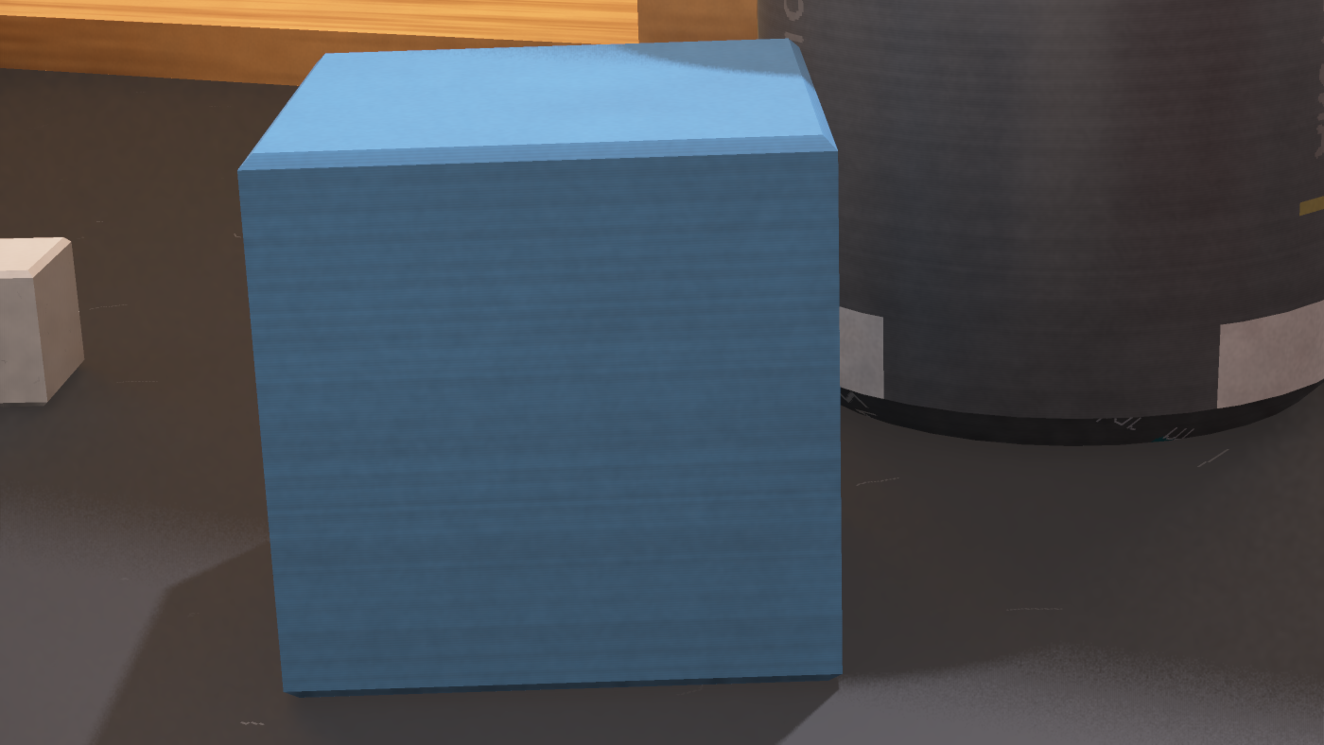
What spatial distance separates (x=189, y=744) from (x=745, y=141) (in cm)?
8.4

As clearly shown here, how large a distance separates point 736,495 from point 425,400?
0.034m

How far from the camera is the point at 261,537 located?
296mm

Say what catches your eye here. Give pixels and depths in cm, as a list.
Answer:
- block (549,369): 23.9 cm

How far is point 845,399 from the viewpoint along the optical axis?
33.2 cm

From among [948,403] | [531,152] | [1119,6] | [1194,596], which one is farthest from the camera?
[948,403]

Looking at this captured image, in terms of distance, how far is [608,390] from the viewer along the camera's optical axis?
0.240 meters

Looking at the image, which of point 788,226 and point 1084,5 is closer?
point 788,226

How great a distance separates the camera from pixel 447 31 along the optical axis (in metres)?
0.577

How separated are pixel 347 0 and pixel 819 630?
0.416 metres

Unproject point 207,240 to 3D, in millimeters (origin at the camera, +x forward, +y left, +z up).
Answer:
(443, 86, 25)

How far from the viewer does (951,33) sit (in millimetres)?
301

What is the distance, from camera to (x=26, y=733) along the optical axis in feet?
0.805

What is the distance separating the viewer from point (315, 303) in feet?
0.776

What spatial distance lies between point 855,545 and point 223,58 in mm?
355

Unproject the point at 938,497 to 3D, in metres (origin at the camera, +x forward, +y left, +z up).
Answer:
(0.302, -0.036, -0.016)

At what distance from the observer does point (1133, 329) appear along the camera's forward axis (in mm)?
308
